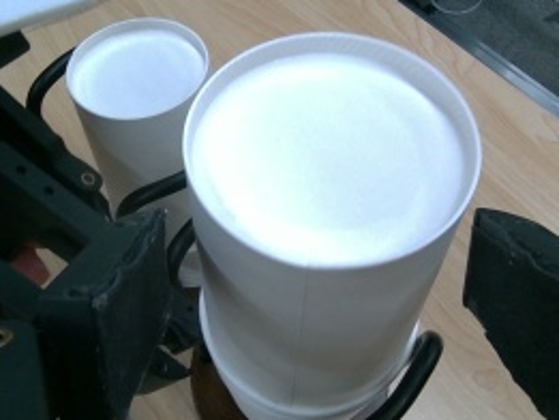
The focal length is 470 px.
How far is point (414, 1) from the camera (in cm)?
139.8
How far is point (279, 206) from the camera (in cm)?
9.7
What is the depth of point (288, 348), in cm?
11.5
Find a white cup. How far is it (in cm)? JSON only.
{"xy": [333, 155], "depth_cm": 10.4}
